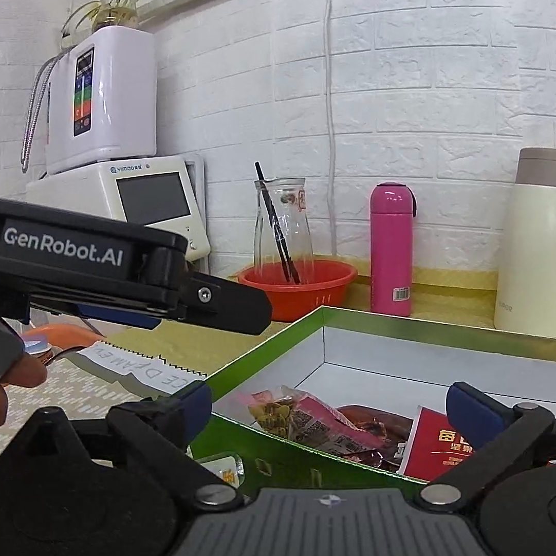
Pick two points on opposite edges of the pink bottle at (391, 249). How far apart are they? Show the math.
Physical span ≈ 6.1 cm
Edge pixels: (370, 249), (412, 249)
Span in pixels = 412 - 370 = 42 px
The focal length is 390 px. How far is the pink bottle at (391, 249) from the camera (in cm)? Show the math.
Distance from the camera = focal length × physical span / span in pixels = 390 × 6.1 / 42 = 56.6 cm
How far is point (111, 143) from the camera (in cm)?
59.1
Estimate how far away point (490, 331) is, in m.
0.330
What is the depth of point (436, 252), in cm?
60.4
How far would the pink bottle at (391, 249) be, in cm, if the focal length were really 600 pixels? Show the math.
Distance from the camera = focal length × physical span / span in pixels = 600 × 6.1 / 42 = 87.1 cm
